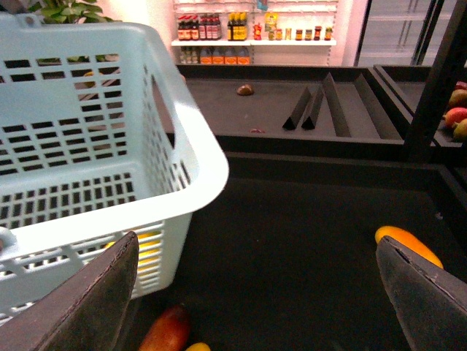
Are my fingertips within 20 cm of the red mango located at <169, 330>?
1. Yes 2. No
2
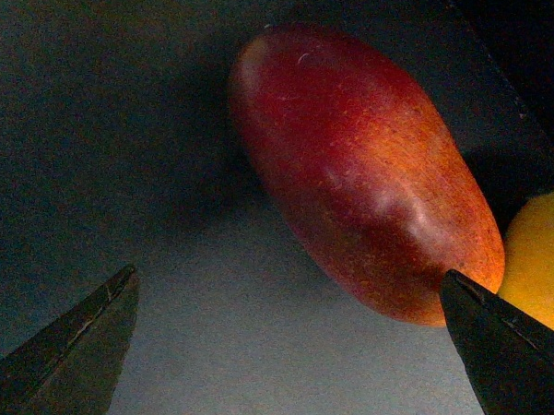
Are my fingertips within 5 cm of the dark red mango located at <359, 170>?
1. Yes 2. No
1
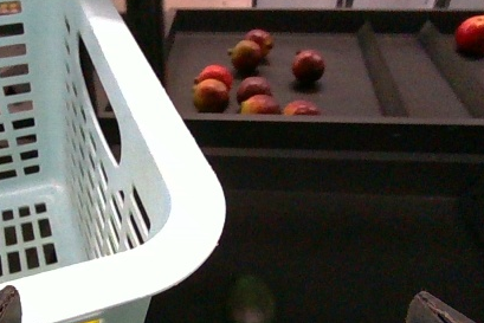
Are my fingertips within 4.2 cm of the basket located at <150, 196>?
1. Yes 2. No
2
